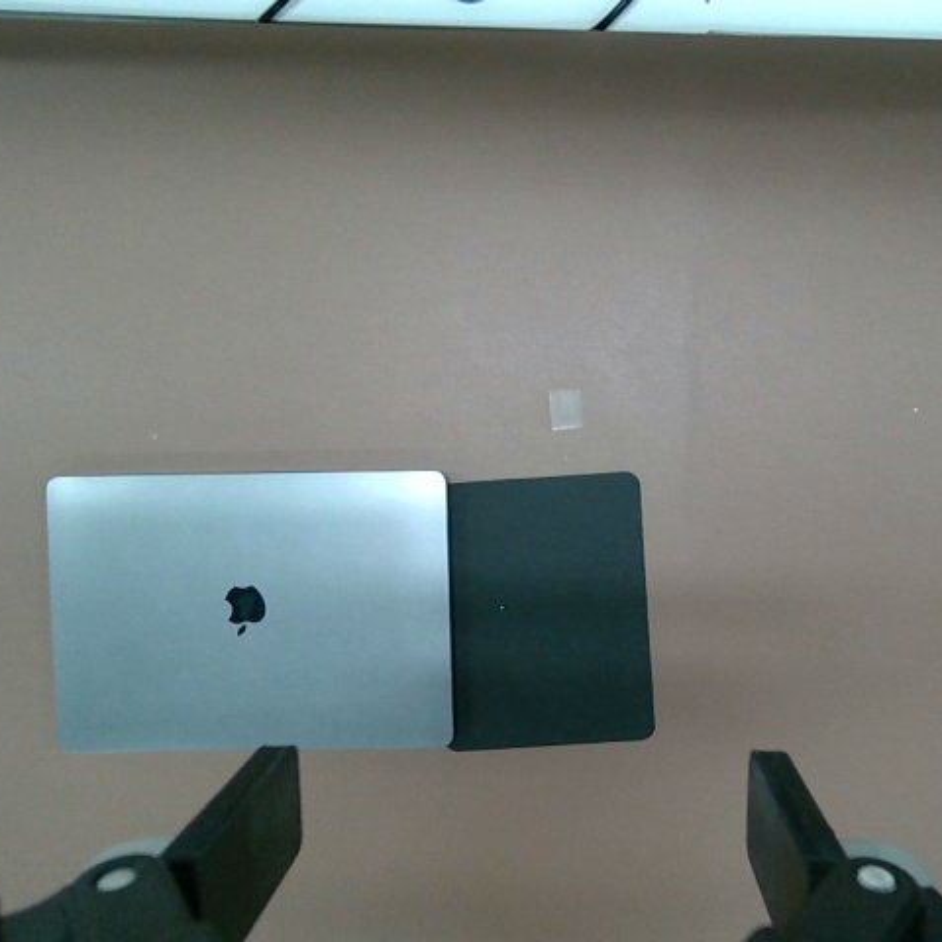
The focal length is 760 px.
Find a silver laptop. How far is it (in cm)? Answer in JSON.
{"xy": [238, 609], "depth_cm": 57.0}
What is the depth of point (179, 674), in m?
0.572
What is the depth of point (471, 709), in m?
0.583
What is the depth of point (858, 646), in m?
0.583
